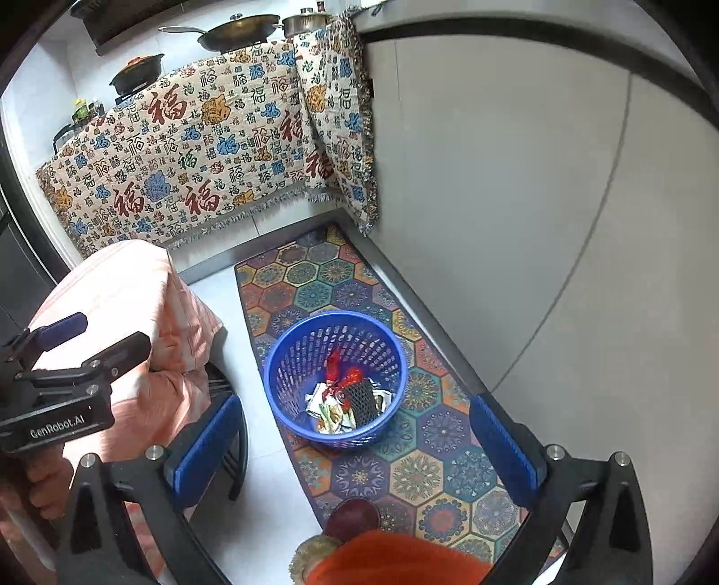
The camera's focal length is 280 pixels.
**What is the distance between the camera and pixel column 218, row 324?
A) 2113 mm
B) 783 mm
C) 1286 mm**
B)

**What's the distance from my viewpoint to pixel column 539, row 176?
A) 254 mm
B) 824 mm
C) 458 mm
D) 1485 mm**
A)

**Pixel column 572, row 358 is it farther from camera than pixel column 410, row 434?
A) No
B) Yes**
A)

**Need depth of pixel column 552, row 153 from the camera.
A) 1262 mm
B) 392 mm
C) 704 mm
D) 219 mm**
D)

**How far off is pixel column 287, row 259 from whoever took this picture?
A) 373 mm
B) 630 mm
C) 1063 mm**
C)

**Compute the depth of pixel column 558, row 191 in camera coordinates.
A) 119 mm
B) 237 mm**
B)

